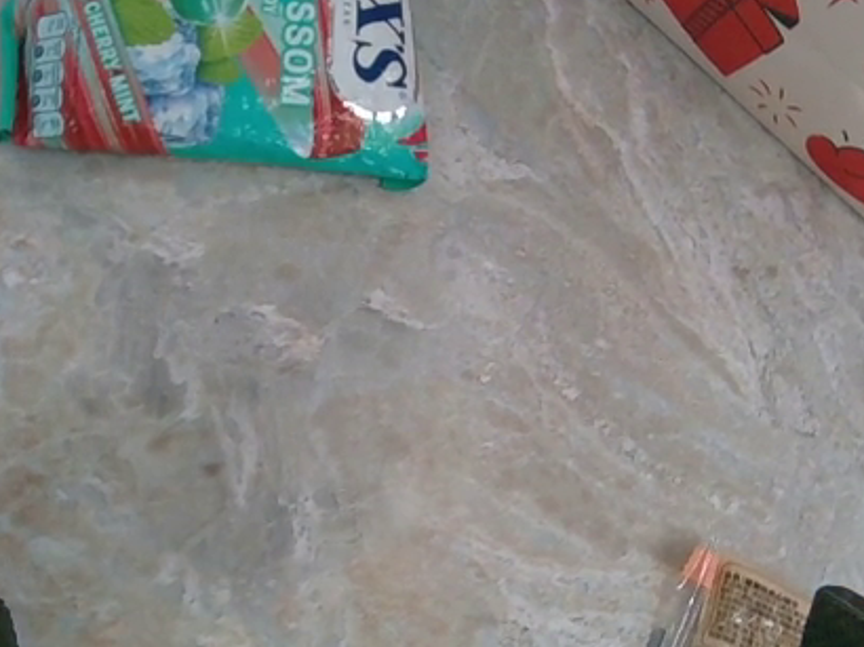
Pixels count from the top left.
Suppose a hand presses on the camera-view left side of the teal packet @ 220,22 and shoves it sideways; will the teal packet @ 220,22 go toward the gripper or away from the gripper?
1. away from the gripper 2. toward the gripper
2.
Laying a cloth over one half of the frame, right or left, which half leaves the teal packet @ 220,22 uncovered?
1. right 2. left
1.
